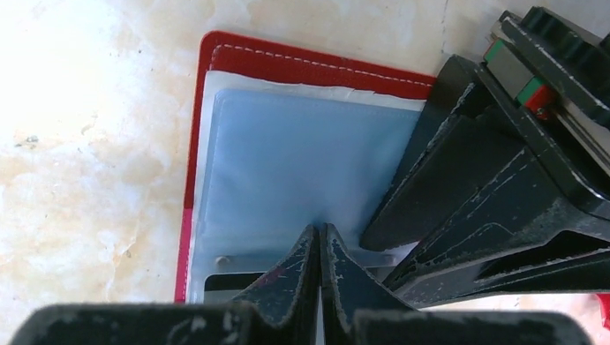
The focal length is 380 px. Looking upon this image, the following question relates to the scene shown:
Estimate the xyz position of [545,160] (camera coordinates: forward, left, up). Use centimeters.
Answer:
(8.1, -5.3, 0.3)

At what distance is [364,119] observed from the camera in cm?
13.0

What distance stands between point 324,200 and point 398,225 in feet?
0.103

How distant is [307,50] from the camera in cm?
11.9

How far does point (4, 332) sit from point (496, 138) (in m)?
0.182

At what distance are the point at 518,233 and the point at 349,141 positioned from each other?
0.064 metres

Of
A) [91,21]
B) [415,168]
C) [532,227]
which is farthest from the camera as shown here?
[415,168]

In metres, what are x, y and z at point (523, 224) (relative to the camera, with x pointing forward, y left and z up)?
(0.082, -0.049, -0.012)

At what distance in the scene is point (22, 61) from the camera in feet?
0.344

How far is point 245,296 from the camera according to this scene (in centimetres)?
8.1

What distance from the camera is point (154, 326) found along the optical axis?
0.033 meters

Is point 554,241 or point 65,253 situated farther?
point 65,253

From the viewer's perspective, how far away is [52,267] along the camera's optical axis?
13.3cm

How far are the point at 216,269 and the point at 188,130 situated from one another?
0.053m

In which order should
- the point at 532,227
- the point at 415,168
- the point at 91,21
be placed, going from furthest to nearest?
the point at 415,168
the point at 91,21
the point at 532,227

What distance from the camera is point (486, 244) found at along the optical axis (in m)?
0.092

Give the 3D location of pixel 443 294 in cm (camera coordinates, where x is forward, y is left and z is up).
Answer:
(12.8, -4.8, -4.2)

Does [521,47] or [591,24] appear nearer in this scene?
[521,47]

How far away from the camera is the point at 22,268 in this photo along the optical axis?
131mm

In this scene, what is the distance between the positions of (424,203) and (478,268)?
0.105 ft

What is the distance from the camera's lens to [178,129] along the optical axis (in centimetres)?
12.3

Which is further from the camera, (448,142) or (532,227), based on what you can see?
(448,142)

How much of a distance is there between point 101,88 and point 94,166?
0.025 m
